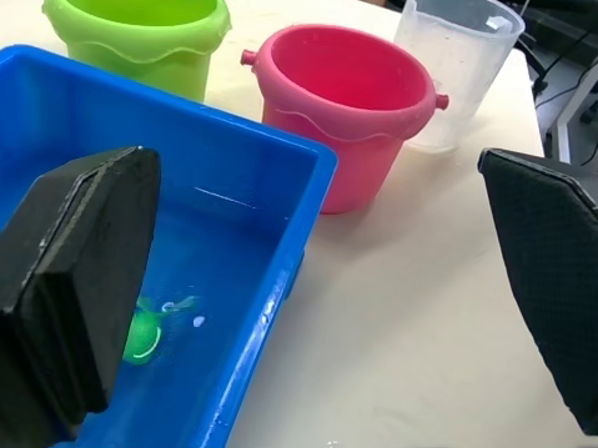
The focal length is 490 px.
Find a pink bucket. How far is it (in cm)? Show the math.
Pixel: (388, 99)
Opposite edges: (300, 25), (391, 164)
Apparent size = √((391 - 300)² + (164 - 25)²) = 166 px
Physical size ≈ 11.0 cm
Distance from the camera = focal length × physical size / apparent size = 490 × 11.0 / 166 = 32.5 cm
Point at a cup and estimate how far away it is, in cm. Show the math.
Pixel: (461, 34)
Opposite edges: (395, 39), (487, 90)
Apparent size = √((487 - 395)² + (90 - 39)²) = 105 px
Physical size ≈ 8.4 cm
Distance from the camera = focal length × physical size / apparent size = 490 × 8.4 / 105 = 39.2 cm
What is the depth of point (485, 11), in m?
0.41
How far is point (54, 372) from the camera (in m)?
0.06
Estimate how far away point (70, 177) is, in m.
0.07
